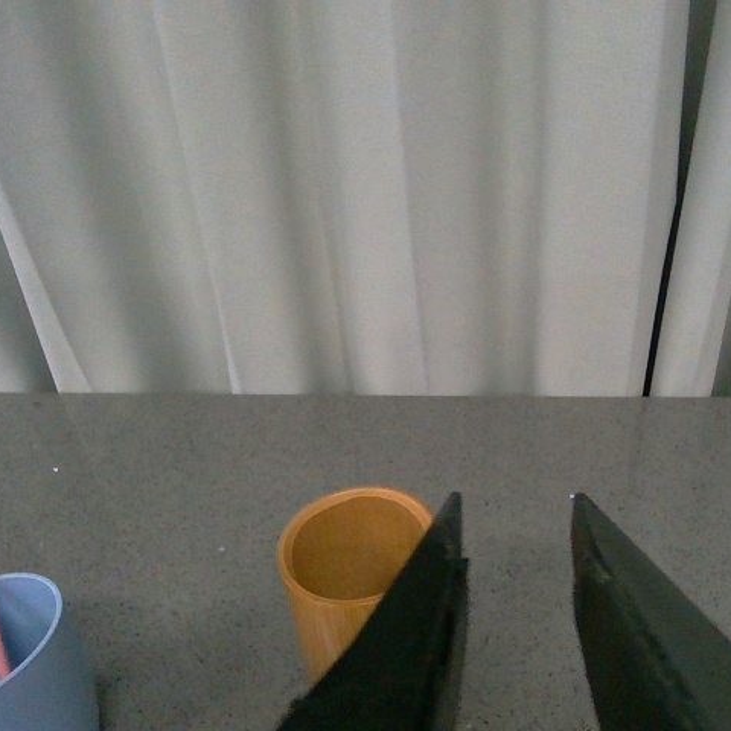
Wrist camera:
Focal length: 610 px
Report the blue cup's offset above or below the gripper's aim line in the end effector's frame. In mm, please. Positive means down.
189

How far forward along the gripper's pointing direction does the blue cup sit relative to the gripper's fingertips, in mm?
85

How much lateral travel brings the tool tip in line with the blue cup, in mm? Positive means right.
-191

